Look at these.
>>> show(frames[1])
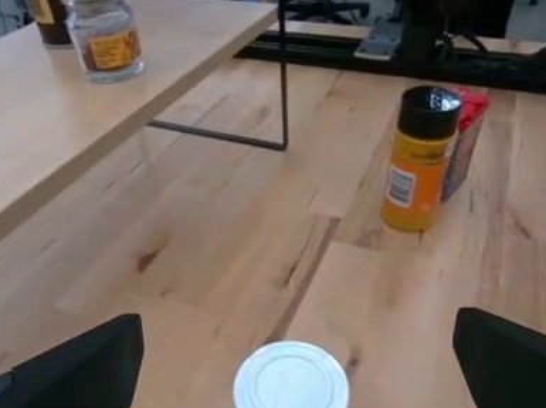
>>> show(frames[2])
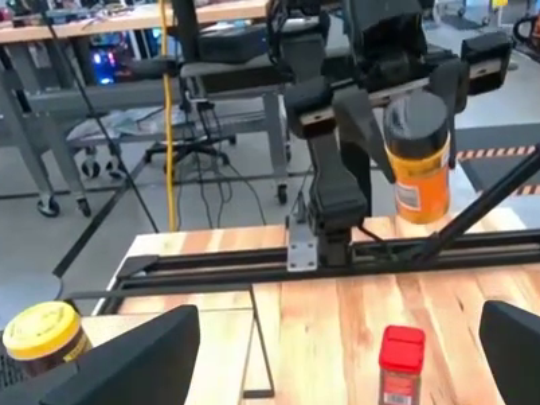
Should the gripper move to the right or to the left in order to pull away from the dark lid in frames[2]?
Left.
